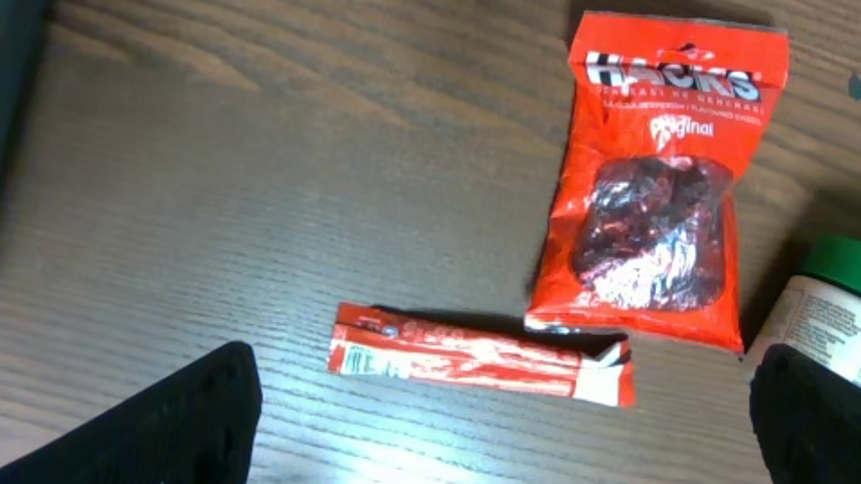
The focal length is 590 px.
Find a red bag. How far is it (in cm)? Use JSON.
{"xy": [679, 78], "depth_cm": 27.8}
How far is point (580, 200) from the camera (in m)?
0.29
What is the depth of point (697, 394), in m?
0.32
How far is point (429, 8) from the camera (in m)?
0.29
